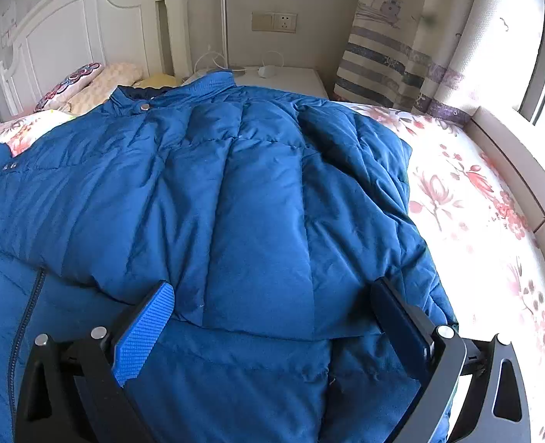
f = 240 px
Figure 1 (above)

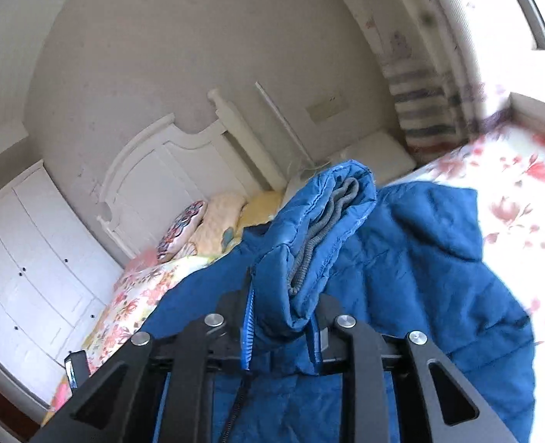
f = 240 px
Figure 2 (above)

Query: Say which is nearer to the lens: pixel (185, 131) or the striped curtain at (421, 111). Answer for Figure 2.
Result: The striped curtain at (421, 111)
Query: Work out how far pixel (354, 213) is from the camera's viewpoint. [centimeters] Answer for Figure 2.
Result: Around 12.3 cm
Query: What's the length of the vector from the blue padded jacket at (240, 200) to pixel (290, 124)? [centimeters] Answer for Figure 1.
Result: Around 9.1 cm
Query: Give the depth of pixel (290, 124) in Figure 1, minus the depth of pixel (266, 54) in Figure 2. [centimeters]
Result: -65.2 cm
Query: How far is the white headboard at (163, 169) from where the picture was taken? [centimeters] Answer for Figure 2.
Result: Around 122.0 cm
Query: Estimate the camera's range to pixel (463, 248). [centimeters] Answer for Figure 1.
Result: Around 15.3 cm
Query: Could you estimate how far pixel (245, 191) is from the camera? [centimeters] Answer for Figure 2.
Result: Around 120.3 cm
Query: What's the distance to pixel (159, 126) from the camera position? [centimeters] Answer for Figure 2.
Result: Around 107.4 cm
